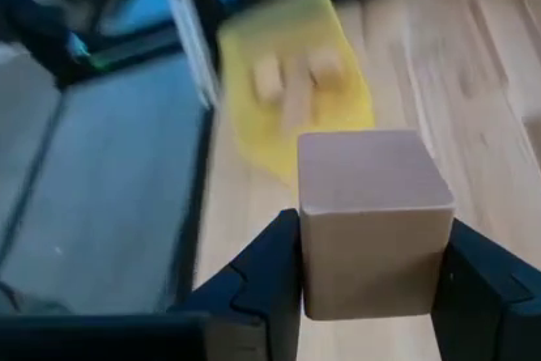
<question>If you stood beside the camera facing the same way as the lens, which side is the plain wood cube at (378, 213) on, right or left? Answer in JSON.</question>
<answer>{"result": "right"}</answer>
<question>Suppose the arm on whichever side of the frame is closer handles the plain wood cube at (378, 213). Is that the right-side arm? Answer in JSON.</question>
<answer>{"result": "yes"}</answer>
